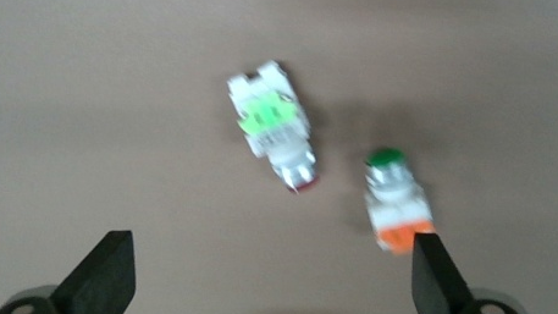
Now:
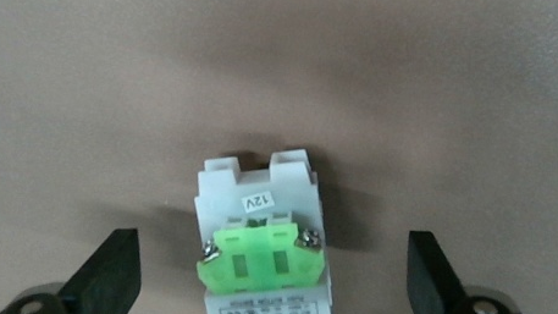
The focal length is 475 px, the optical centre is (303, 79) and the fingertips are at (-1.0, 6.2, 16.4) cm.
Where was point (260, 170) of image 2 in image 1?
[257, 76]
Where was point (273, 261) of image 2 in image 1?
[271, 111]
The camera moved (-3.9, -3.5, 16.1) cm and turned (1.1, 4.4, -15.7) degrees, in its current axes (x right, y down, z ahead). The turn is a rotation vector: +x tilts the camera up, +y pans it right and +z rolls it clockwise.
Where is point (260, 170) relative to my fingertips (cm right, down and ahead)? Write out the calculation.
Match in image 1: (257, 76)
Lens distortion: small
Corrected for the turn = (257, 76) rotated by (-1.1, -4.4, 15.7) degrees = (222, 68)
Shift in y = 68 - 170 = -102 px
Pixels from centre = 68 - 79 = -11 px
Depth = (focal length * move down - pixels from centre * move ahead) / shift = (475 * (-3.5) - (-11) * 16.1) / (-102) = (-1662.5 - (-177.1)) / (-102) = -1485.4 / (-102) = 14.6 cm
Right of the camera = (x - centre x) * depth / focal length = (260 - 303) * 14.6 / 475 = -1.3 cm
Down from the camera = (y - centre y) * depth / focal length = (170 - 79) * 14.6 / 475 = 2.8 cm
From the fingertips = (right, down, depth) - fingertips = (-1.3, 2.8, 14.6) - (-1.0, 6.2, 16.4) = (-0.3, -3.4, -1.8) cm
Between the fingers? no
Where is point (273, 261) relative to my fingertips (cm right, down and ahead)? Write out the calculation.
Match in image 1: (271, 111)
Lens distortion: small
Corrected for the turn = (271, 111) rotated by (-1.1, -4.4, 15.7) degrees = (226, 105)
Shift in y = 105 - 261 = -156 px
Pixels from centre = 105 - 79 = 26 px
Depth = (focal length * move down - pixels from centre * move ahead) / shift = (475 * (-3.5) - 26 * 16.1) / (-156) = (-1662.5 - 418.6) / (-156) = -2081.1 / (-156) = 13.3 cm
Right of the camera = (x - centre x) * depth / focal length = (273 - 303) * 13.3 / 475 = -0.8 cm
Down from the camera = (y - centre y) * depth / focal length = (261 - 79) * 13.3 / 475 = 5.1 cm
From the fingertips = (right, down, depth) - fingertips = (-0.8, 5.1, 13.3) - (-1.0, 6.2, 16.4) = (0.2, -1.1, -3.1) cm
Between the fingers? maybe
